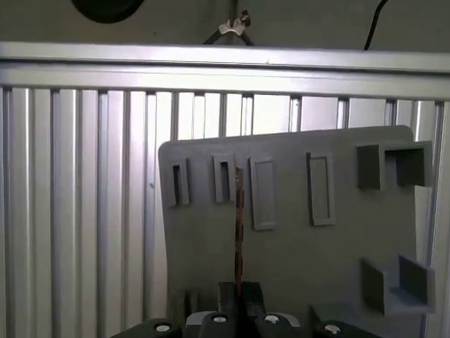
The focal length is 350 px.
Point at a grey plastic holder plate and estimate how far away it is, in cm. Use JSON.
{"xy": [313, 223], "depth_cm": 27.9}
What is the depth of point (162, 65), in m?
0.29
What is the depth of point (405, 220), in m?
0.29
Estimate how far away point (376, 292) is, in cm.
26.9
